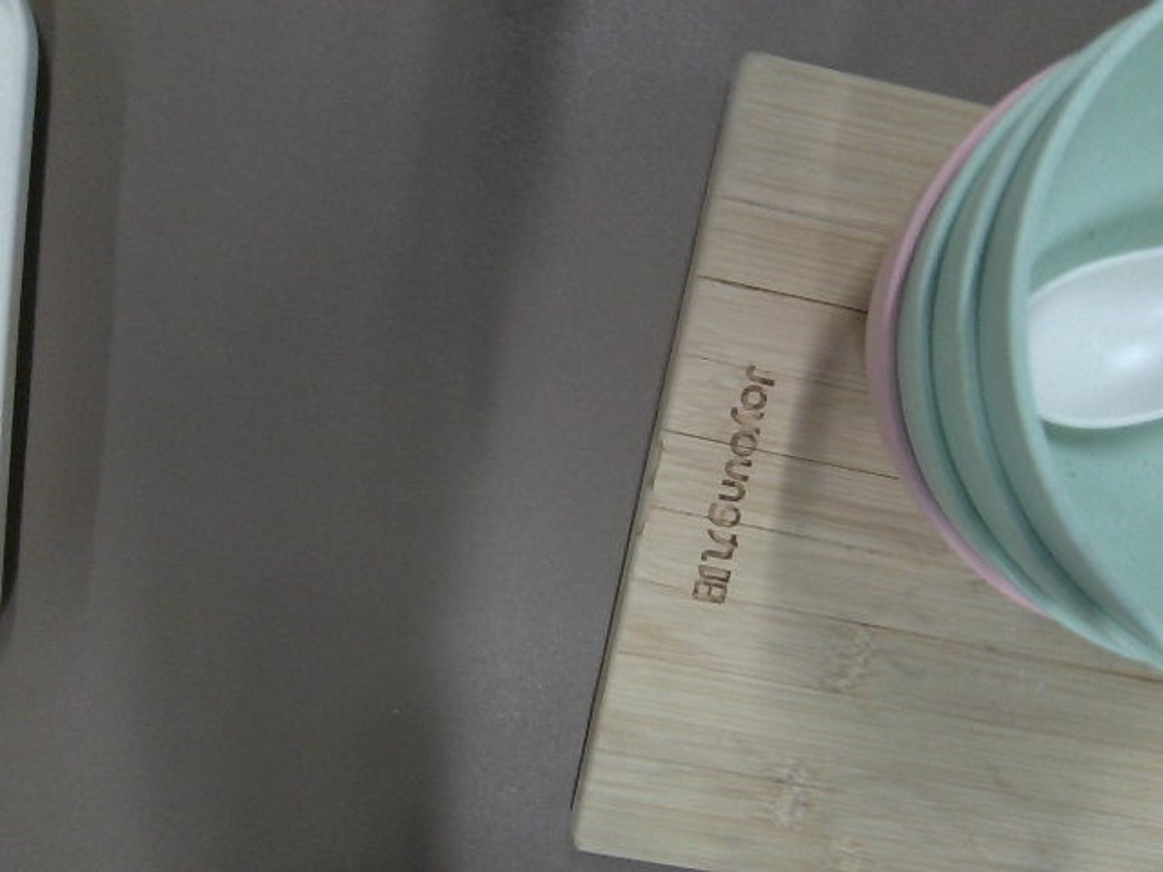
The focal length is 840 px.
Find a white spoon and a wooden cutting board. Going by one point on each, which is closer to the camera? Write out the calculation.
White spoon: at (1096, 318), depth ≈ 17.9 cm
Wooden cutting board: at (825, 700), depth ≈ 25.4 cm
Compare the depths: 17.9 < 25.4
Closer: white spoon
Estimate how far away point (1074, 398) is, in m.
0.179
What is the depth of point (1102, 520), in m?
0.186
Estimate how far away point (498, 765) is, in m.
0.270
